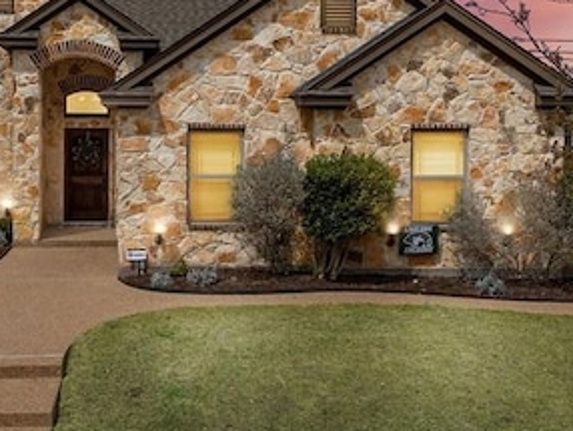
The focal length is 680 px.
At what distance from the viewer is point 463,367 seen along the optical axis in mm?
8891

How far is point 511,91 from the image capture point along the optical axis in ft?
43.6

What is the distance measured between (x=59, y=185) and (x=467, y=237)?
966 centimetres

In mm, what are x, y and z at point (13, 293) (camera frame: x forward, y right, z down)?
(10604, -4376, 1260)

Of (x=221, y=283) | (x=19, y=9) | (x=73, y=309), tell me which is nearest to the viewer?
(x=73, y=309)

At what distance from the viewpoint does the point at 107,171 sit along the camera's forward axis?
55.5 ft

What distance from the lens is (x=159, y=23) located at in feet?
57.8

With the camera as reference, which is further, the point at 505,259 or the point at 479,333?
the point at 505,259

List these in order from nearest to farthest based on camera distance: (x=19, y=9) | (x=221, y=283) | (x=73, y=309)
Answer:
(x=73, y=309), (x=221, y=283), (x=19, y=9)

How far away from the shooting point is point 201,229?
503 inches

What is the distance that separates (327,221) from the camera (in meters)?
12.1

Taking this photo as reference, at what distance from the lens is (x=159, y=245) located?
1265 centimetres

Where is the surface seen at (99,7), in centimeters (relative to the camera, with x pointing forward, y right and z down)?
(1439, -415, -463)

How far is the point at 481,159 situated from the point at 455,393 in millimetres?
6218

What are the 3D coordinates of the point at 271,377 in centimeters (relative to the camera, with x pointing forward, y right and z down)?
(816, -21, 184)

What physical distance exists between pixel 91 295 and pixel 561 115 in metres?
7.16

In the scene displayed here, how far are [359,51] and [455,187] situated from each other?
10.3ft

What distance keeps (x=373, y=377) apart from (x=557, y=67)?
12.9ft

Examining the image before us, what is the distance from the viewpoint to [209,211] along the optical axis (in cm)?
1287

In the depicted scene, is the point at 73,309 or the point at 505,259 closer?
the point at 73,309

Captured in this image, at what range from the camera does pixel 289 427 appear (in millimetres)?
7162

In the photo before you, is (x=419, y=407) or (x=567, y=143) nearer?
(x=419, y=407)

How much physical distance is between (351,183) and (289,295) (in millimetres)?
2211
